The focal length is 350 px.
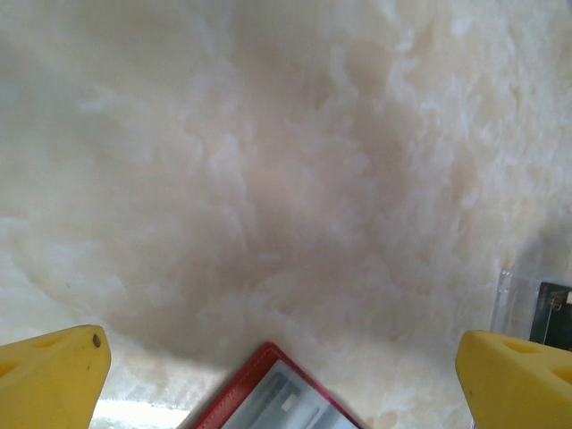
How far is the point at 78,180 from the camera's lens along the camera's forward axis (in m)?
0.154

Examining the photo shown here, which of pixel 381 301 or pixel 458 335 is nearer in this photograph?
pixel 381 301

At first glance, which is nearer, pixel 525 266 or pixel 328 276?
pixel 328 276

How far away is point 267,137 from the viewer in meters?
0.197

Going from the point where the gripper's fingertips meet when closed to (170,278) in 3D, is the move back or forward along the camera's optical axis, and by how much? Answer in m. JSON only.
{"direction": "forward", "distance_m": 0.087}

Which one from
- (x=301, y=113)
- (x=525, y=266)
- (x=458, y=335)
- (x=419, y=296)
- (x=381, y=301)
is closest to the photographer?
(x=301, y=113)

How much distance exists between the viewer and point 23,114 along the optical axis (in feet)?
0.462

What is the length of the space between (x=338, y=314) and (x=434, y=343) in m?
0.123

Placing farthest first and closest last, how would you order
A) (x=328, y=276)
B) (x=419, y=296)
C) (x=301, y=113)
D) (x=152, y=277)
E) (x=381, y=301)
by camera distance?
(x=419, y=296) → (x=381, y=301) → (x=328, y=276) → (x=301, y=113) → (x=152, y=277)

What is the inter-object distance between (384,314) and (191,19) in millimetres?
232

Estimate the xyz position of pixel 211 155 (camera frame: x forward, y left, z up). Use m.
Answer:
(0.182, 0.036, 0.032)

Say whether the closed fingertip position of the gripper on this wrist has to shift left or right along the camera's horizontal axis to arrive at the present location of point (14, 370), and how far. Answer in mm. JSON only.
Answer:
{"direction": "left", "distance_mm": 52}

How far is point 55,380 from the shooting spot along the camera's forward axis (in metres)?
0.073

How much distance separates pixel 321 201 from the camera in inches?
8.75

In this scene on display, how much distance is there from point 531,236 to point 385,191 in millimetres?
227

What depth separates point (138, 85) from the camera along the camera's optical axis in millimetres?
160

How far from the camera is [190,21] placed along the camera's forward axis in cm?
16.7

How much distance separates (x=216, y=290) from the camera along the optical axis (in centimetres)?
19.5

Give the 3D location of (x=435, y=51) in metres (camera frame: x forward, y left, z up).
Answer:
(0.253, -0.113, 0.121)

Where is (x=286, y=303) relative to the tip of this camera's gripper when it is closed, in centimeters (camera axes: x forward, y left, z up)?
(12.7, -0.3, -2.0)

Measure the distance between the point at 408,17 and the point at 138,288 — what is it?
0.787ft

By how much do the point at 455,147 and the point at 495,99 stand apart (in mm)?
65

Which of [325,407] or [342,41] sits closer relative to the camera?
[342,41]

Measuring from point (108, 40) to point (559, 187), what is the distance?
448 mm

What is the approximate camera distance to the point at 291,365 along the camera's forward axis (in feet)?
0.755

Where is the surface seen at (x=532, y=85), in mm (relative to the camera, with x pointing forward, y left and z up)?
(323, -235, 123)

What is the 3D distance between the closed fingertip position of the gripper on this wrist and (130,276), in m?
0.107
